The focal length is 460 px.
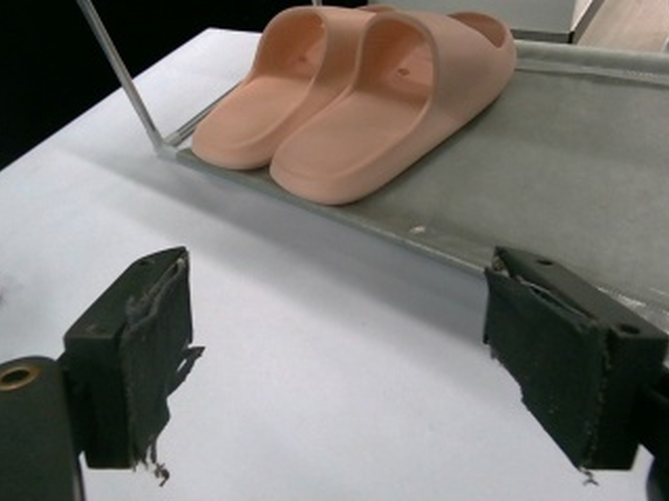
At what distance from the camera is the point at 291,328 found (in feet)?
0.912

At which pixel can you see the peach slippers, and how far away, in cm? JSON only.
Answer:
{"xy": [360, 88], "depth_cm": 38.1}

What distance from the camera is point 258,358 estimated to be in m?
0.268

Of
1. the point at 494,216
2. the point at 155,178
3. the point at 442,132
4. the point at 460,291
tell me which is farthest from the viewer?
the point at 155,178

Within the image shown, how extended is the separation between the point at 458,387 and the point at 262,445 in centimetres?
10.6

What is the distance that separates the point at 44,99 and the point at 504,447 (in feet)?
4.092

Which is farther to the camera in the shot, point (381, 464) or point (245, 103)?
point (245, 103)

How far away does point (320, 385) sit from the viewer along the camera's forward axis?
0.822 feet

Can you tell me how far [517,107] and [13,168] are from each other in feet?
1.676

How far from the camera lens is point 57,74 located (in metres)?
1.060

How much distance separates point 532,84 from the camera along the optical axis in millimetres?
390

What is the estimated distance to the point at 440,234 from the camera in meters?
0.301

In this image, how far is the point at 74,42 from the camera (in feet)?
3.486

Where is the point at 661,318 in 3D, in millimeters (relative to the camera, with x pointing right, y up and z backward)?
(163, -34, -238)

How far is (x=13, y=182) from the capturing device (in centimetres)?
45.4

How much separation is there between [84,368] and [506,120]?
36.8 cm

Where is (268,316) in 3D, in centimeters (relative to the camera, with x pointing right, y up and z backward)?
(-4.2, -4.2, -28.7)

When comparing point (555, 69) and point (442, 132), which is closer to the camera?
point (442, 132)
